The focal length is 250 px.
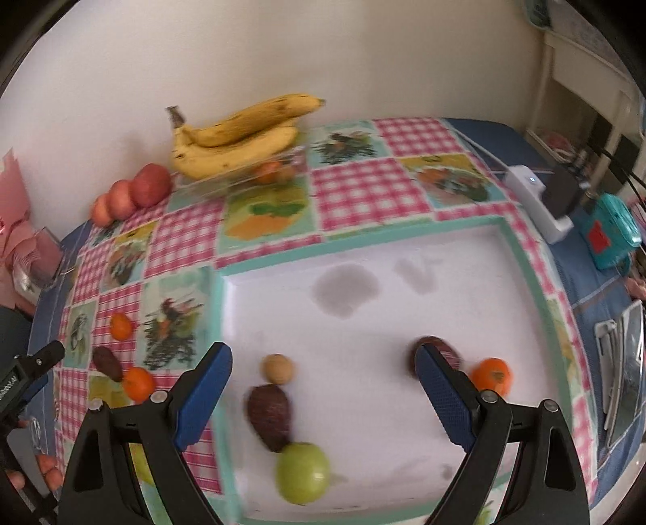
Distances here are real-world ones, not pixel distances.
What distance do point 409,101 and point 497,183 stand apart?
0.733 feet

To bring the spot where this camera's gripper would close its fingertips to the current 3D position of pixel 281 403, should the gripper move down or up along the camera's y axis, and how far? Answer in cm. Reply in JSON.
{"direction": "down", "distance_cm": 5.4}

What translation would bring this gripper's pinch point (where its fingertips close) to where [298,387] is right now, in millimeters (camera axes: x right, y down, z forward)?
(-20, 53, 59)

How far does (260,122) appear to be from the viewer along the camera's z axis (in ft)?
0.88

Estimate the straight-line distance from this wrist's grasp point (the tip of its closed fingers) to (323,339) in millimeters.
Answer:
77

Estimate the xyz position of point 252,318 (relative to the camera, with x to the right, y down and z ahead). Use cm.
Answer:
(-6.5, 3.8, 22.4)

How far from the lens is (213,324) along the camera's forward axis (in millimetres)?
197

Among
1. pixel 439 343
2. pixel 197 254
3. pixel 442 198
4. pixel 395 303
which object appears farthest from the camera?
pixel 197 254

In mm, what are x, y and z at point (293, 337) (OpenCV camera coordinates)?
(-25, 52, 209)

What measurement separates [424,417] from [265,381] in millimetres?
135

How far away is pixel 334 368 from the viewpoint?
0.19m

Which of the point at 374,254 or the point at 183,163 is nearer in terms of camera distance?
the point at 374,254

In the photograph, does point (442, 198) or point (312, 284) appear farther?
point (442, 198)

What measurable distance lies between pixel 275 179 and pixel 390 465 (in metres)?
0.34

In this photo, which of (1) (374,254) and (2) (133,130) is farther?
(2) (133,130)

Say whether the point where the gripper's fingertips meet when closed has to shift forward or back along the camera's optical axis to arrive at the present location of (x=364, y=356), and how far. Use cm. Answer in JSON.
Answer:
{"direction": "forward", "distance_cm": 6.3}

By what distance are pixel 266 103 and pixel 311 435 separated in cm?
36.3

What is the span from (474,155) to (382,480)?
16.99 inches

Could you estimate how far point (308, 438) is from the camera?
0.17 m

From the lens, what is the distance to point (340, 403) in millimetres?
178

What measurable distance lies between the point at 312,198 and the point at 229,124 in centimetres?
15.4

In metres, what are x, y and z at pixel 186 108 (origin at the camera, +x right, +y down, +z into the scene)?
(-0.234, -0.291, 0.305)

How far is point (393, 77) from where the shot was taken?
306 millimetres

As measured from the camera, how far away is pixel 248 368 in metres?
0.20

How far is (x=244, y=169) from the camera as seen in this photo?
268 mm

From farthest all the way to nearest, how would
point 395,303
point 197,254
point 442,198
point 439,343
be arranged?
point 197,254 → point 442,198 → point 395,303 → point 439,343

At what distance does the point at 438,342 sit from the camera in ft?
0.53
